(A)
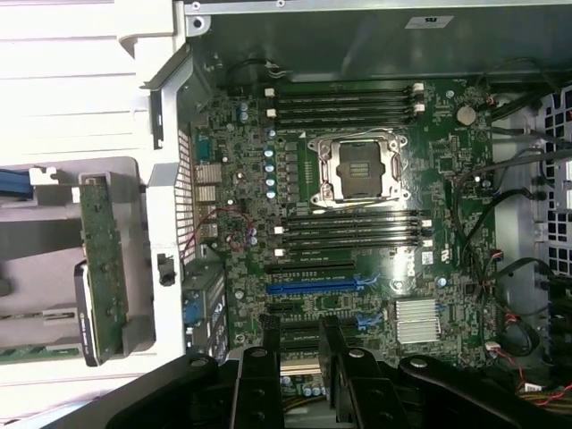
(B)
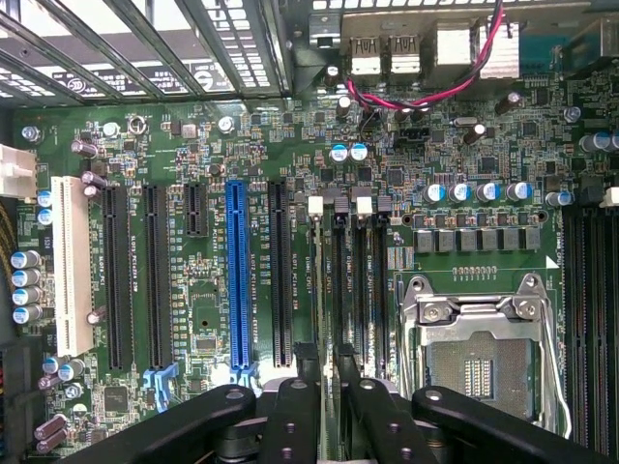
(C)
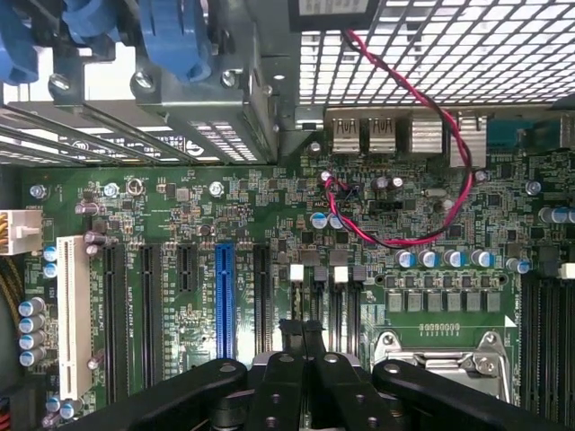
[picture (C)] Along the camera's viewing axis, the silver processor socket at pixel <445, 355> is 18.9 cm out.
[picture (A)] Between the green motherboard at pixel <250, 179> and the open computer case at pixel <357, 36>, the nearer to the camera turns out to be the open computer case.
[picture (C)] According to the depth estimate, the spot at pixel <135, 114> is 10.1 cm from the camera.
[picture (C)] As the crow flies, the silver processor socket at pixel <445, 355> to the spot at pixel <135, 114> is 18.7 cm.
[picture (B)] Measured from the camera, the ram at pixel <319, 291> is 18.9 cm away.
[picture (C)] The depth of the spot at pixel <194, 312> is 19.6 cm.
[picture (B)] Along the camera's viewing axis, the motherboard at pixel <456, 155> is 18.8 cm out.
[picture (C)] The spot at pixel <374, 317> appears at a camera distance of 19.3 cm.
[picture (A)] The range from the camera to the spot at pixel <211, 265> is 33.6 cm.
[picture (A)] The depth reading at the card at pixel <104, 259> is 31.6 cm.
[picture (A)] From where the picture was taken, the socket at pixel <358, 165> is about 35.8 cm away.
